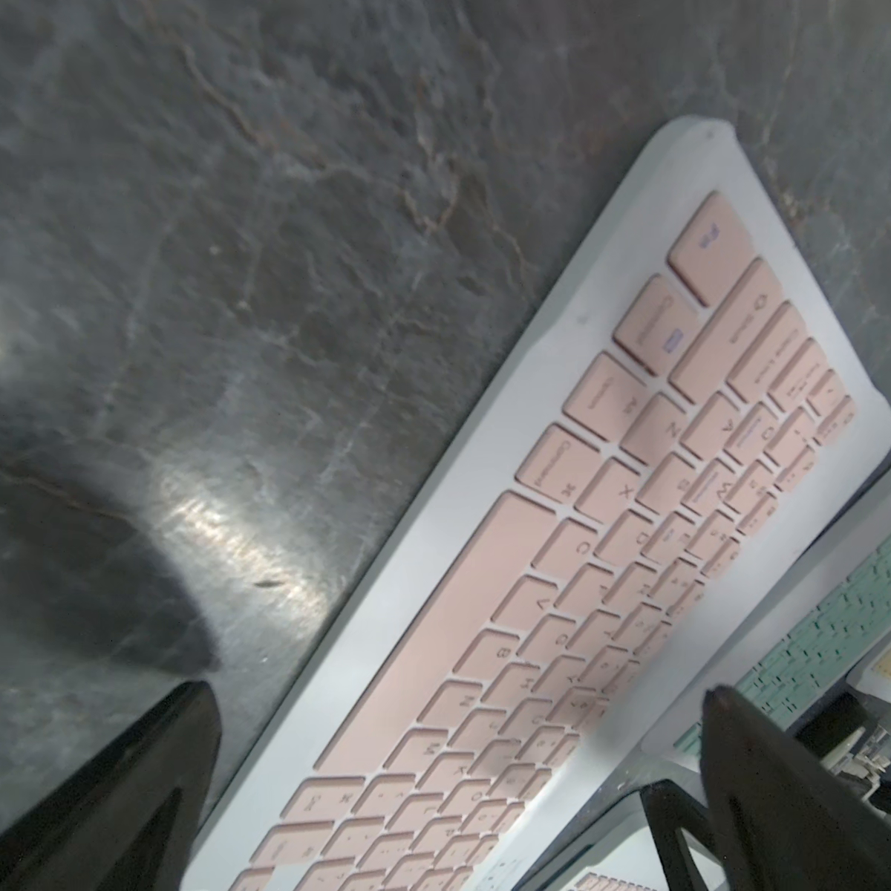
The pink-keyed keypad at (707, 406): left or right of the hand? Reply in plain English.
right

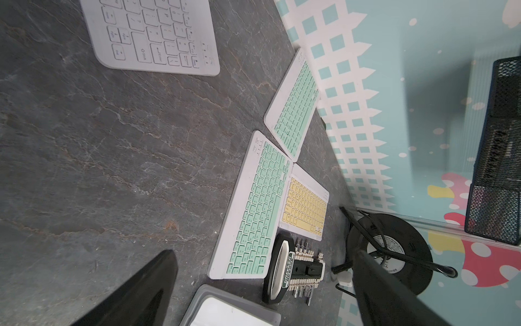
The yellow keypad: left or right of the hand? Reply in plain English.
right

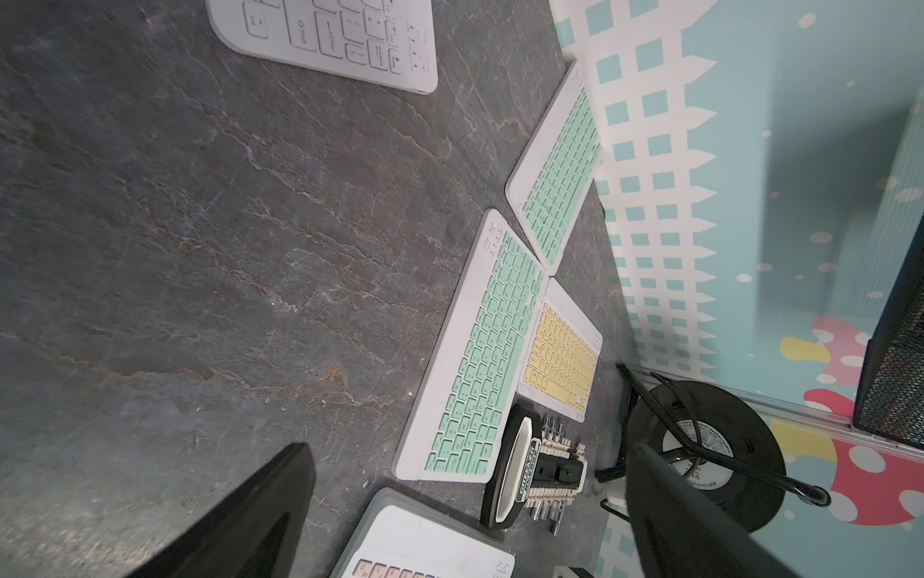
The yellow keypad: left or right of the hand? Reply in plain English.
right

